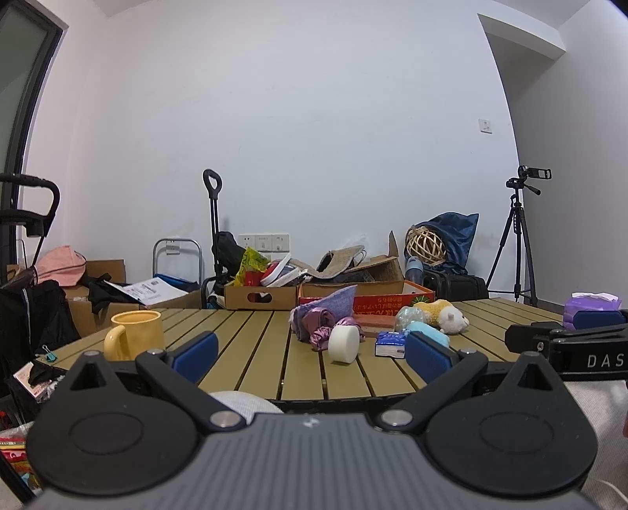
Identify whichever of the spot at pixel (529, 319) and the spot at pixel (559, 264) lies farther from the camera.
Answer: The spot at pixel (559, 264).
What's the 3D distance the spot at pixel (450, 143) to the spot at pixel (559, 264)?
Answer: 1.57 meters.
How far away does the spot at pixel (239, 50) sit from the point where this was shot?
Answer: 1.38 meters.
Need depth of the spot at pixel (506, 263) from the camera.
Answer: 1.42 meters.
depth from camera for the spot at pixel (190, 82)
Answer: 1.39 meters.
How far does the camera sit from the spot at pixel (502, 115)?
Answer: 1.39 meters.
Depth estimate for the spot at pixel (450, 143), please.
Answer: 1.40 meters.
